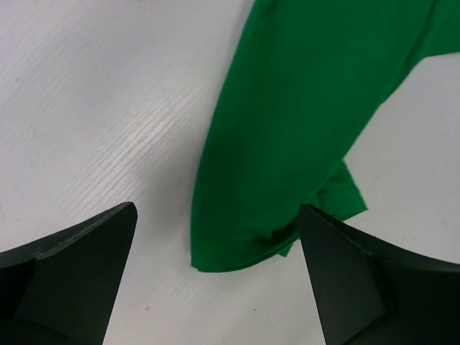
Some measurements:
Compared with the jaws, is the green cloth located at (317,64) on the left or the right? Tell me briefly. Answer: The green cloth lies to the gripper's right.
Given the gripper's current pointing direction, how far ahead of the fingertips is the green cloth? Use a full sentence. Answer: The gripper's remaining advance to be level with the green cloth is 123 millimeters.
